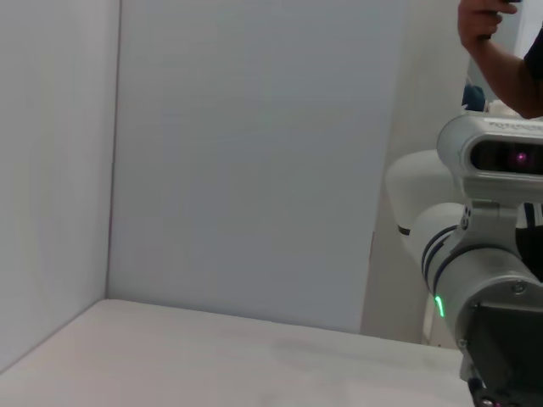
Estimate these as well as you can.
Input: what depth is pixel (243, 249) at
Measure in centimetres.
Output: around 77 cm
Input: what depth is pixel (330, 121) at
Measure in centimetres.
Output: around 73 cm
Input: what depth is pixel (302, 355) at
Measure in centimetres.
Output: around 68 cm
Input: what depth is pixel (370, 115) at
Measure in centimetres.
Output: around 73 cm
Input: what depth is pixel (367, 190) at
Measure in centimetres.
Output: around 75 cm
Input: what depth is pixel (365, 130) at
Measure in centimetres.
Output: around 73 cm
